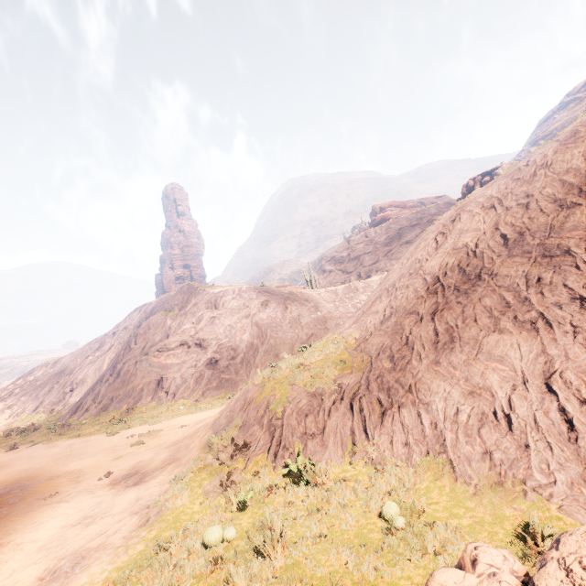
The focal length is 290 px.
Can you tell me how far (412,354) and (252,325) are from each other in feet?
65.6

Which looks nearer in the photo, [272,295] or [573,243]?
[573,243]

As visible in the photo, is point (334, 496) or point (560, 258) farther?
point (560, 258)

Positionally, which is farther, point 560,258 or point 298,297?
point 298,297

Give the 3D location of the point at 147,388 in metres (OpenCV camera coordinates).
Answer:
(-12.24, 8.07, 24.72)

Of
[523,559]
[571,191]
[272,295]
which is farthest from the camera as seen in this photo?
[272,295]

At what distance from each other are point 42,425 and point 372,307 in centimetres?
3122

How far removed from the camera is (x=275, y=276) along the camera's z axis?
7181 cm

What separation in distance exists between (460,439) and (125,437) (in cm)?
1619

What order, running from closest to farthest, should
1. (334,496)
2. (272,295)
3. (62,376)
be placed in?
1. (334,496)
2. (272,295)
3. (62,376)

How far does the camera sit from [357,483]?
20.3 feet

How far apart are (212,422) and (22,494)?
6602 mm

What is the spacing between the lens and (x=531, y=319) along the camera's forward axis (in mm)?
6566

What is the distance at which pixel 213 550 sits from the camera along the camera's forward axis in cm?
512

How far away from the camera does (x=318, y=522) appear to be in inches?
205

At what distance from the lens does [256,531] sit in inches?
208

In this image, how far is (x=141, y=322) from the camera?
133 ft

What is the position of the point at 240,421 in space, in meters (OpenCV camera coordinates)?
(-1.79, 4.37, 9.95)

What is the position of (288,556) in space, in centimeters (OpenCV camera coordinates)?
(-6, 414, 461)

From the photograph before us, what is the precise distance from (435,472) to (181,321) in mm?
27412

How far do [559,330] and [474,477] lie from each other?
3.45m

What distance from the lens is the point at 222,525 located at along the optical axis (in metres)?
5.79

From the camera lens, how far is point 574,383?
527 centimetres
